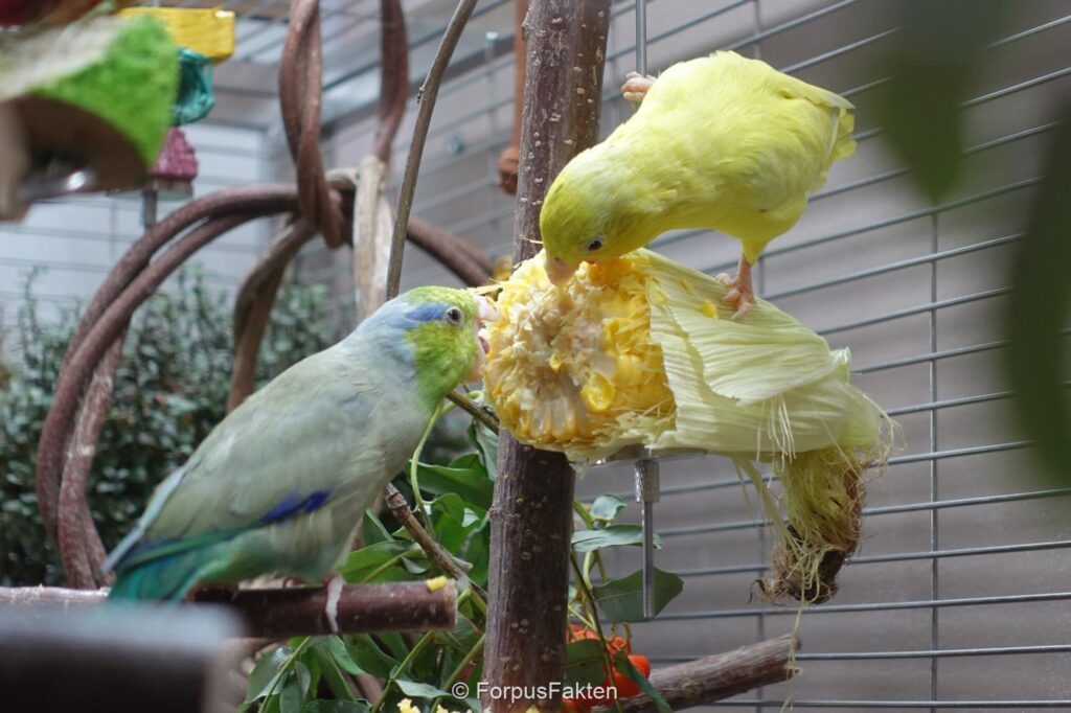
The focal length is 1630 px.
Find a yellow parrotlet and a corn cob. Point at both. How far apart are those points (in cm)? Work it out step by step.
Yellow parrotlet: pixel (699, 165), depth ≈ 42.7 cm
Corn cob: pixel (692, 392), depth ≈ 41.3 cm
Gap in the image plane ≈ 5.9 cm
Depth gap = 42.7 - 41.3 = 1.4 cm
Total distance = sqrt(gap in the image plane^2 + depth gap^2) = sqrt(5.9^2 + 1.4^2) = 6.1 cm
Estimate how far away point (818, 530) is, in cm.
44.6
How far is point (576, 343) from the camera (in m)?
0.43
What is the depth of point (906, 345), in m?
0.63
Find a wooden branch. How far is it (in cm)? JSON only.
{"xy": [350, 608], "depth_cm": 38.6}
